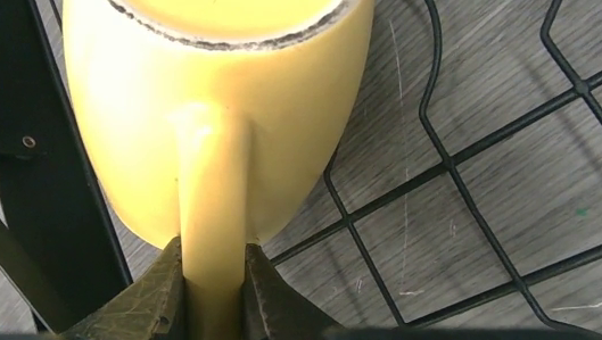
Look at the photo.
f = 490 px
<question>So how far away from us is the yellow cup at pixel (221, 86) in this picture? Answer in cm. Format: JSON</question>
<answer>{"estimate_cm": 9}</answer>
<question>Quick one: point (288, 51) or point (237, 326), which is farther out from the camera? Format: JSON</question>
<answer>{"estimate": "point (237, 326)"}</answer>
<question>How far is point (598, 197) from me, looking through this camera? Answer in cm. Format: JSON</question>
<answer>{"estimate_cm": 15}</answer>
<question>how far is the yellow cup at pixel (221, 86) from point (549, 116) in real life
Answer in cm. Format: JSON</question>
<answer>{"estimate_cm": 11}</answer>
